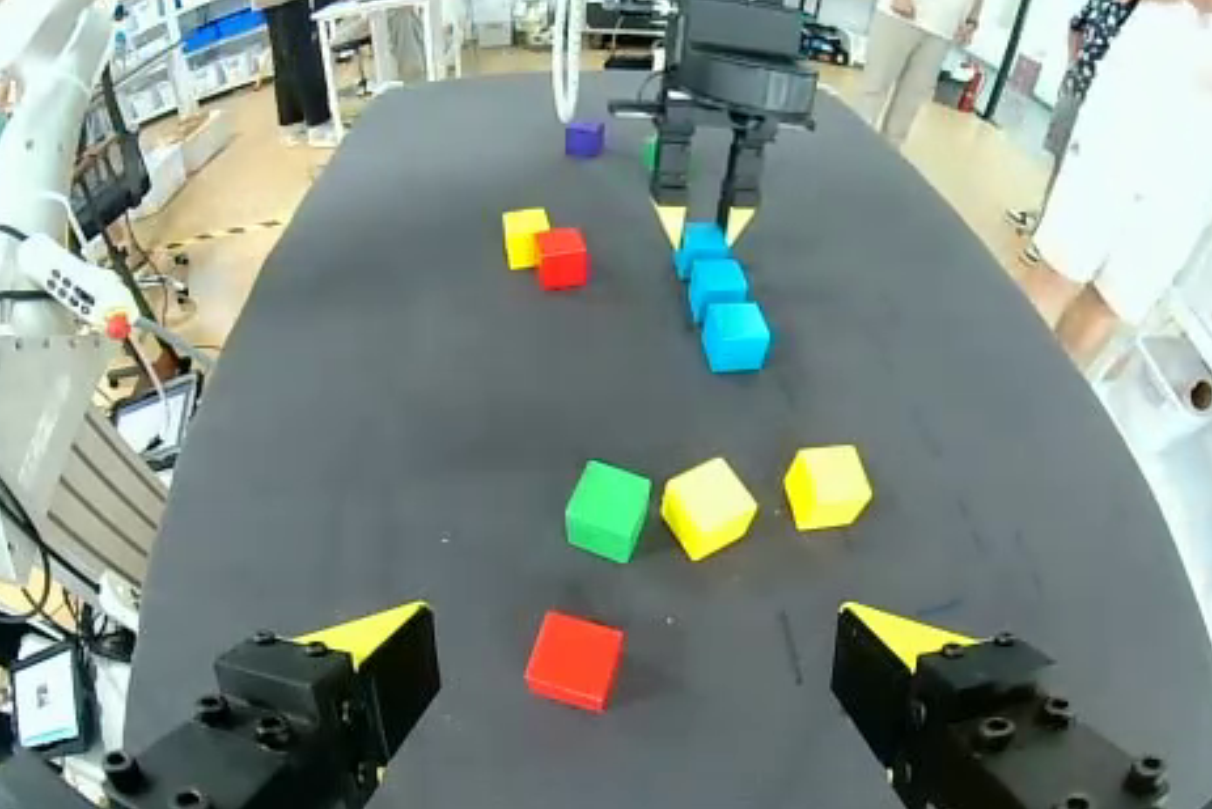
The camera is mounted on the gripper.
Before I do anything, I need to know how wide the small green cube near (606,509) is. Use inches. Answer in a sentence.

To grasp the small green cube near (606,509), the gripper must open about 1.3 in.

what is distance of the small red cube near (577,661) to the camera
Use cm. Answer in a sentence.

The small red cube near (577,661) appears at a camera distance of 19.0 cm.

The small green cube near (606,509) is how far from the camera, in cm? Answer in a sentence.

The distance from the camera to the small green cube near (606,509) is 23.1 cm.

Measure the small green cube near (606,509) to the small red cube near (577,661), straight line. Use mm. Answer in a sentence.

In the real scene, the small green cube near (606,509) and the small red cube near (577,661) are separated by 67 mm, point to point.

